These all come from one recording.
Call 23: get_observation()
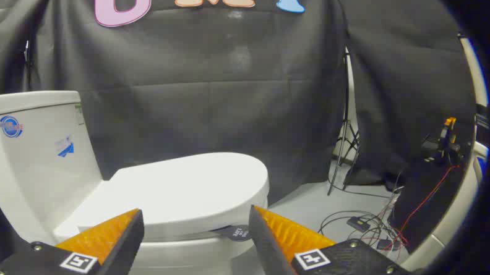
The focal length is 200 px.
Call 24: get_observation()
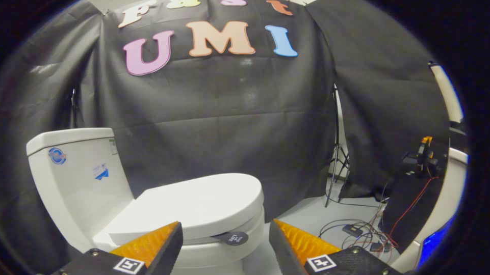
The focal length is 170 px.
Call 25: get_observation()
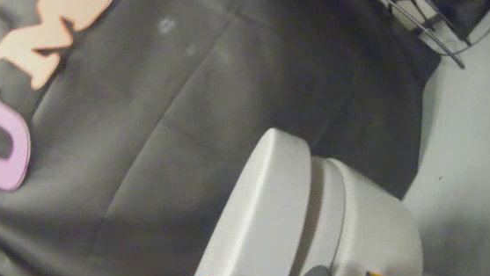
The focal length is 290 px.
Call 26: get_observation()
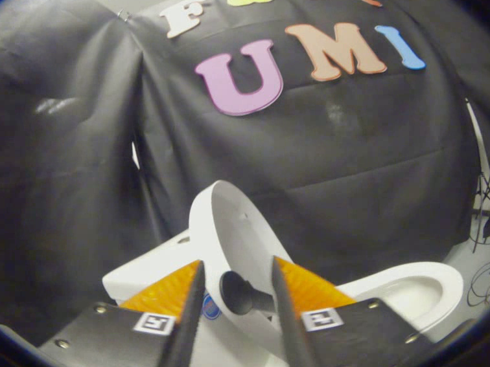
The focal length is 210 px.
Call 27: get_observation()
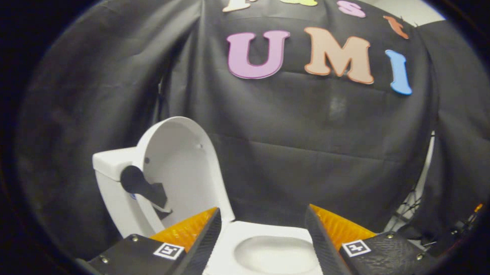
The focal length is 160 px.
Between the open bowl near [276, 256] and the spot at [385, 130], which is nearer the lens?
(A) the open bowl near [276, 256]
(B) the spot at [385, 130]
A
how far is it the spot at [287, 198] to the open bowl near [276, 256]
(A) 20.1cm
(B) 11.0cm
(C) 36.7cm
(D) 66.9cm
C
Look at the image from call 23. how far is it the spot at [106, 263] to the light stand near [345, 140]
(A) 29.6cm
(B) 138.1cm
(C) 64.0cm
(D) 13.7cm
B
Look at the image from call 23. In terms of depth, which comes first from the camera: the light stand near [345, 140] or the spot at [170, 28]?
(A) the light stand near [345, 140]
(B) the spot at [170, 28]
B
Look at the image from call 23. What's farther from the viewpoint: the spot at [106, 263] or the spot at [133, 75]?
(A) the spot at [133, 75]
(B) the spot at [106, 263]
A
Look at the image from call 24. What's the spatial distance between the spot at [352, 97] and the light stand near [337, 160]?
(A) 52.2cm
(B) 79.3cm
A
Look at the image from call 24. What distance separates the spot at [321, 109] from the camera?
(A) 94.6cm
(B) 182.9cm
A
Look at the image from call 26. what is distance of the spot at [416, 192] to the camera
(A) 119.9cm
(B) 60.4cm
B
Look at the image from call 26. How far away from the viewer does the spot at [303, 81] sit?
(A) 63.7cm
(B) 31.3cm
A
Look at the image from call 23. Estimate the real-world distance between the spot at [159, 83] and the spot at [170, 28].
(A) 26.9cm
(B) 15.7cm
A
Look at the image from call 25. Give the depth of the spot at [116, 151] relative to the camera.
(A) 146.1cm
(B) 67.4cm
B
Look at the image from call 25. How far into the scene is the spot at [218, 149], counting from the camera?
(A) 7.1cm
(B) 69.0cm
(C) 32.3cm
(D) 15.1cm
B
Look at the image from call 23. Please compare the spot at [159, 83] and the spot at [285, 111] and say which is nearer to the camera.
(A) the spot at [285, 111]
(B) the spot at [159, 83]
B
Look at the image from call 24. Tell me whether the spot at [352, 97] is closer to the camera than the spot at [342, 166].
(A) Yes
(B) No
A
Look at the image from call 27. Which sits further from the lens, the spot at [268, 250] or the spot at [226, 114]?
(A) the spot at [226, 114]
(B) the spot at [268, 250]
A
